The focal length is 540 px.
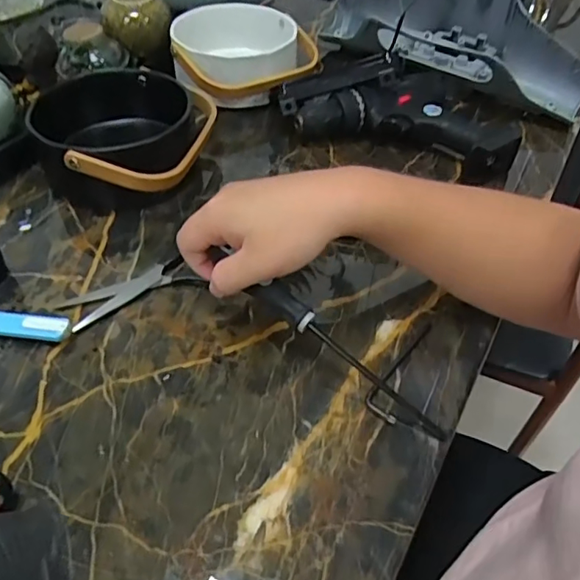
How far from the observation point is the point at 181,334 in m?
0.43

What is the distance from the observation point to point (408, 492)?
1.135 ft

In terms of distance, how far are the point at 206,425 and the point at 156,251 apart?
0.604 feet

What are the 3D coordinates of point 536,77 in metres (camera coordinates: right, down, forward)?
(0.311, -0.268, 0.667)

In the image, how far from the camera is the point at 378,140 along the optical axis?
60.1 cm

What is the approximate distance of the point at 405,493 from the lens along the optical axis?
34.5 cm

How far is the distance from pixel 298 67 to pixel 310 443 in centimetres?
46.9

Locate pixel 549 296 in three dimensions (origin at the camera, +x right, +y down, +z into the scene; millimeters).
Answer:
(194, 5, 399)

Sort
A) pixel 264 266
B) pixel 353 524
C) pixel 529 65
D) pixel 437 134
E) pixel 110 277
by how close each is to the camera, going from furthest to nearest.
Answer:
pixel 529 65
pixel 437 134
pixel 110 277
pixel 264 266
pixel 353 524

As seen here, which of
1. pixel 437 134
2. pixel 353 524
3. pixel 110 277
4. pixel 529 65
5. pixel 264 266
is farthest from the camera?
pixel 529 65

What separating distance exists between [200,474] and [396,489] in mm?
126

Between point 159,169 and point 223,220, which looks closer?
point 223,220

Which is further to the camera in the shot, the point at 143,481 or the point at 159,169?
the point at 159,169

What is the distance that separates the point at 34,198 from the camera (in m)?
0.55

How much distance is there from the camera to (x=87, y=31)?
0.59 m

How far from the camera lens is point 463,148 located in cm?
58.7

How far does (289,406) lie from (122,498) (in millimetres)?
121

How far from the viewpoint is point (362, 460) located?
0.36 m

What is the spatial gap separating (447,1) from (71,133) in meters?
0.56

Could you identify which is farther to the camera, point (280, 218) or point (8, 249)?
point (8, 249)

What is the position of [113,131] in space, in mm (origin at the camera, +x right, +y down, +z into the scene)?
(-191, -172, 594)

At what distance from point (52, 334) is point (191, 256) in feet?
0.39

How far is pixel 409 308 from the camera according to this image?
44.8 centimetres
